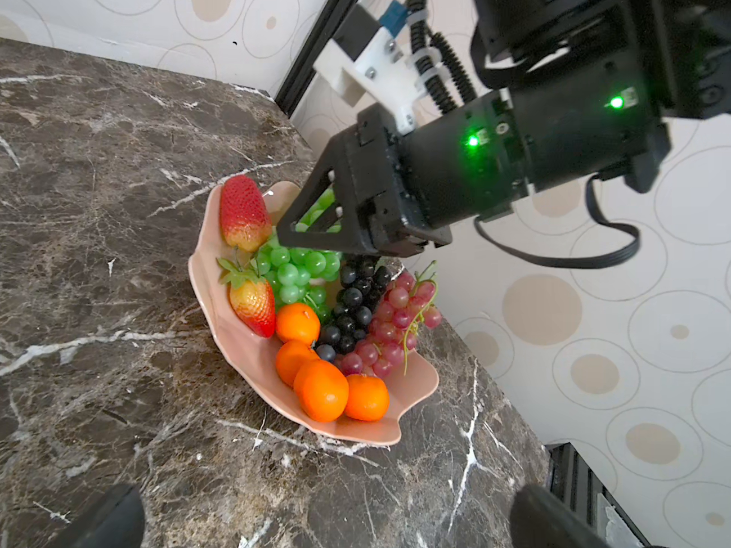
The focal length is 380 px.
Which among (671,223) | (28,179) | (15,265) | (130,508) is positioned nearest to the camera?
(130,508)

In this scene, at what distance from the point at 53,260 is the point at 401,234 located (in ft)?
0.819

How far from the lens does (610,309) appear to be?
56.1cm

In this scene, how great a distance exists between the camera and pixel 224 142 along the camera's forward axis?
0.481 metres

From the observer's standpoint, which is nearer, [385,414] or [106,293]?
[106,293]

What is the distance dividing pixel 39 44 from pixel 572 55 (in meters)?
0.483

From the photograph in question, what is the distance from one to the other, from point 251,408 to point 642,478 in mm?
600

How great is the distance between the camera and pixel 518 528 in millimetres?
94

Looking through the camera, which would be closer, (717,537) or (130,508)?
(130,508)

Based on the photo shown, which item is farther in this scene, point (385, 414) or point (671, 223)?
point (671, 223)

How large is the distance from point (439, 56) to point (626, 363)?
511mm

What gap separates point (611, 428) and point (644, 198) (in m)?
0.309

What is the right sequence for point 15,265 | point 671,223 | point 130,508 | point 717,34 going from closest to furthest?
1. point 130,508
2. point 717,34
3. point 15,265
4. point 671,223

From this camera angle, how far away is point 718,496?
547mm

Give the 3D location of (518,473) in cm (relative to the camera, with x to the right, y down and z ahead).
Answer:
(18.5, 23.1, 48.1)

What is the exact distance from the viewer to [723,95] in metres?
0.157

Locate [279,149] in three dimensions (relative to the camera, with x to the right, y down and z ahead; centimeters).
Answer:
(-13.2, -17.5, 56.7)

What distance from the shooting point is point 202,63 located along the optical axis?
0.541m

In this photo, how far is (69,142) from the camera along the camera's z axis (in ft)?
1.053

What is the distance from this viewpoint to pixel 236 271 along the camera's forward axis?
0.989 ft

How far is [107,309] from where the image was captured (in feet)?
0.849

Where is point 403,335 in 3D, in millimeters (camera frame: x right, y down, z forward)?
(32, 53, 351)

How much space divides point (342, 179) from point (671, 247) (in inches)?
19.38
